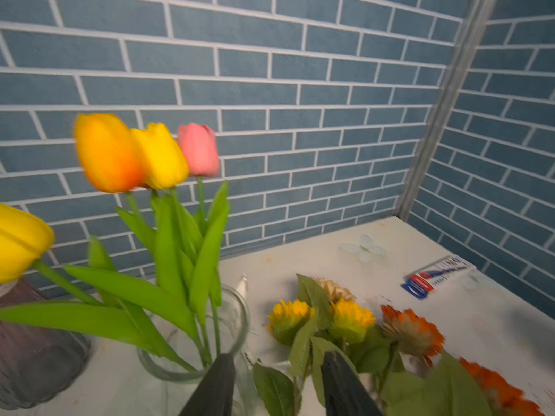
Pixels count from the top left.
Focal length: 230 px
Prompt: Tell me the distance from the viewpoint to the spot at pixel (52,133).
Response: 13.3 inches.

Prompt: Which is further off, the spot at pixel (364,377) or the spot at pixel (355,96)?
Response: The spot at pixel (355,96).

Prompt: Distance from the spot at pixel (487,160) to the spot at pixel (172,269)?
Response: 27.9 inches.

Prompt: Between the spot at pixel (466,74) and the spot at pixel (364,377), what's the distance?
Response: 26.4 inches.

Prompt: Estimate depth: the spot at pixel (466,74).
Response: 22.6 inches.

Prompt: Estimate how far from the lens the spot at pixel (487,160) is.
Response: 21.9 inches.

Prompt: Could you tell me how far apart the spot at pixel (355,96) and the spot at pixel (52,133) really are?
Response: 20.8 inches.

